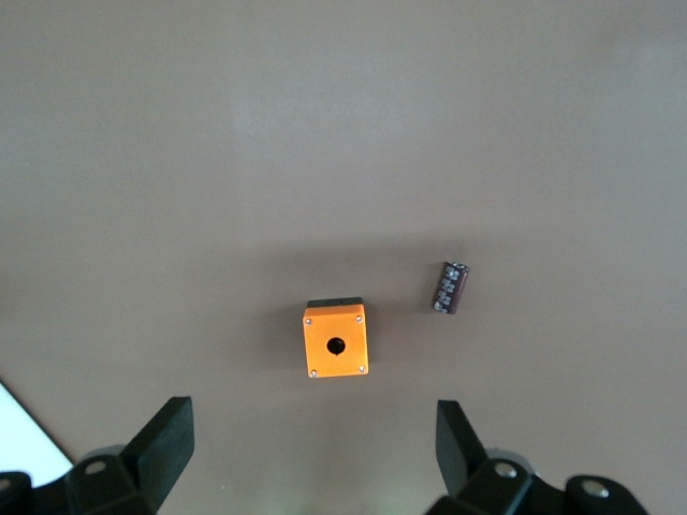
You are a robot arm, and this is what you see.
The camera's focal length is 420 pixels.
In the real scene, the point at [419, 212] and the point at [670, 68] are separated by 33.7 cm, point to point.
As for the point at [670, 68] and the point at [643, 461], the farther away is the point at [643, 461].
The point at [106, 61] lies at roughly 47.7 cm from the camera.
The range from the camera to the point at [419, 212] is 52.0 cm.
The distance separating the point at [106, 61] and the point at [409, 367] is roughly 53.2 cm.
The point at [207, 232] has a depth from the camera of 52.3 cm.
